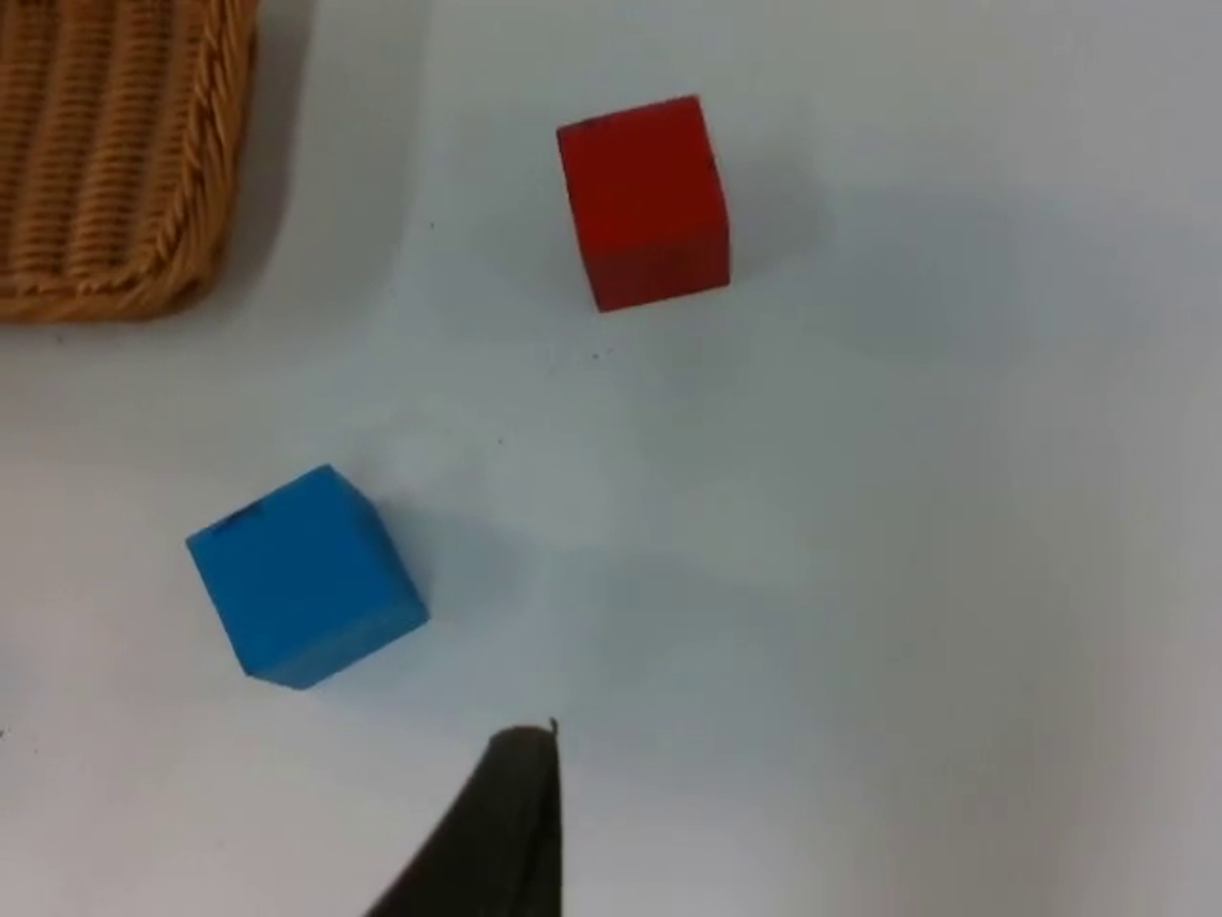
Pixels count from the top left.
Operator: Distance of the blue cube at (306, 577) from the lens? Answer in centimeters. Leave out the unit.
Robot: 35.1
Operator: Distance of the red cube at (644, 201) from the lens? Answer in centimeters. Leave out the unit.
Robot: 37.4
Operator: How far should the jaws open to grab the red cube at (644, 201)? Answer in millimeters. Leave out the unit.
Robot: 48
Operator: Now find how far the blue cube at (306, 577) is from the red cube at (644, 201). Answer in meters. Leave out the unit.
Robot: 0.159
